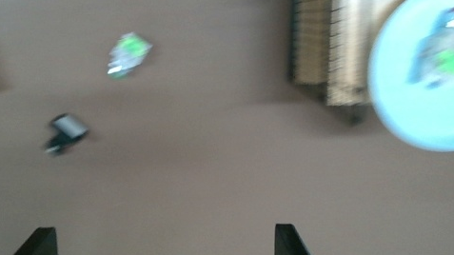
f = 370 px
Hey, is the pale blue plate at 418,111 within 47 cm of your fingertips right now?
yep
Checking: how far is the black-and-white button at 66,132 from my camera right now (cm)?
~56.2 cm
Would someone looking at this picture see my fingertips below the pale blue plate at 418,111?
yep
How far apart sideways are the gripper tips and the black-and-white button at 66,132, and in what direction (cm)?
left 18.1 cm
